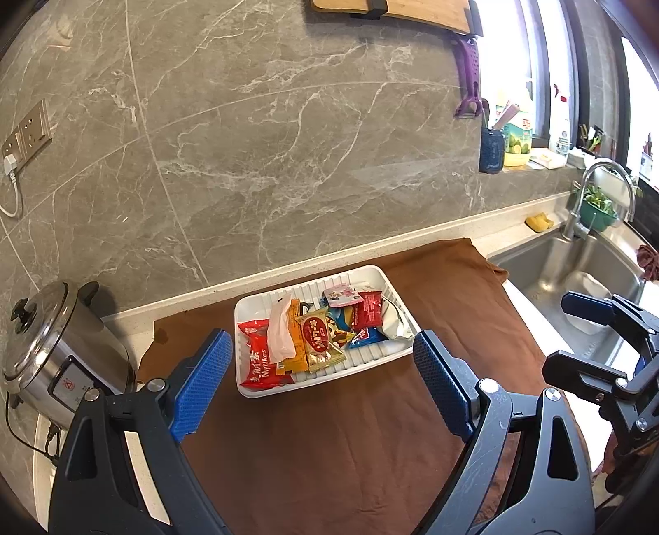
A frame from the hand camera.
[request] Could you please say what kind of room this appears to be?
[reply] A kitchen, at the counter
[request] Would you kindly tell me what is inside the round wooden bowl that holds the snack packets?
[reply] It's a rectangular white tray, holding colourful snack packets.
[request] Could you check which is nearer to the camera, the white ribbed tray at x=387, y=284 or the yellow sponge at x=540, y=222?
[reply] the white ribbed tray
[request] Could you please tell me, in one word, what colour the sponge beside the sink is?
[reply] Yellow
